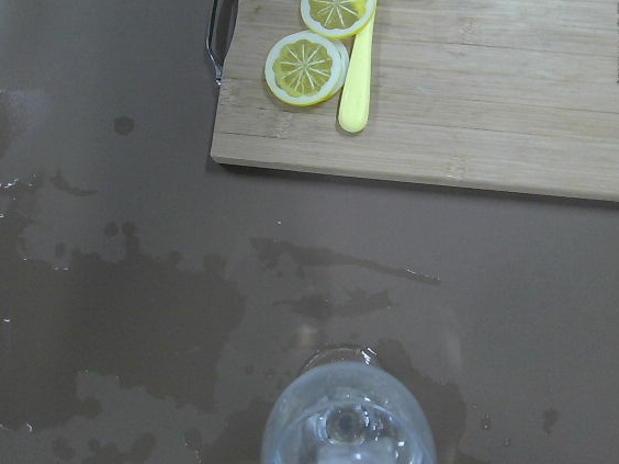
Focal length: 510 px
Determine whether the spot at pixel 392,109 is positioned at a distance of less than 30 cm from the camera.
nope

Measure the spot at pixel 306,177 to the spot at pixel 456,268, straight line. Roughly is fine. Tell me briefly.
Close to 13 cm.

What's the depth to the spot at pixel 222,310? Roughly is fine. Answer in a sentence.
The spot at pixel 222,310 sits about 39 cm away.

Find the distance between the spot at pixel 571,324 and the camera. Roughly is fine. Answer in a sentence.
I'd say 37 cm.

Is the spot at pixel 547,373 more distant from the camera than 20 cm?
yep

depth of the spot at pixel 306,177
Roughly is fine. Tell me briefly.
Somewhere near 40 cm.

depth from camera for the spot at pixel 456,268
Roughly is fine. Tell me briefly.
38 cm from the camera.

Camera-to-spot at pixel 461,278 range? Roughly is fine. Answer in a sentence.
It's 38 cm away.

